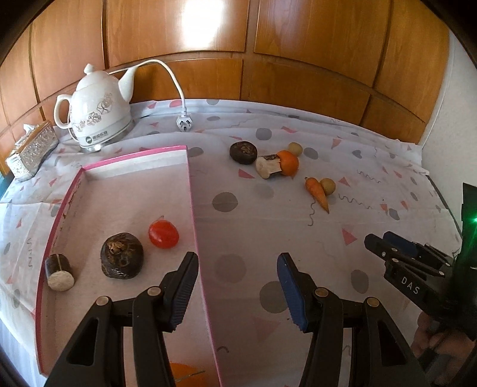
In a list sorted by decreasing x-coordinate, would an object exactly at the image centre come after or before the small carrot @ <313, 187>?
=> After
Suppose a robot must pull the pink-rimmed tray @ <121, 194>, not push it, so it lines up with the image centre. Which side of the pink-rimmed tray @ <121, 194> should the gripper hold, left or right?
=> Right
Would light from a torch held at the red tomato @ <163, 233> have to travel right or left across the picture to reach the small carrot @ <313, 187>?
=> Right
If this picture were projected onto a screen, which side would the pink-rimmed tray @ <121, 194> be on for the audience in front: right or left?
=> Left
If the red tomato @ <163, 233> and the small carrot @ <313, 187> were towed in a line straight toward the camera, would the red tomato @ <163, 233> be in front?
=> Yes
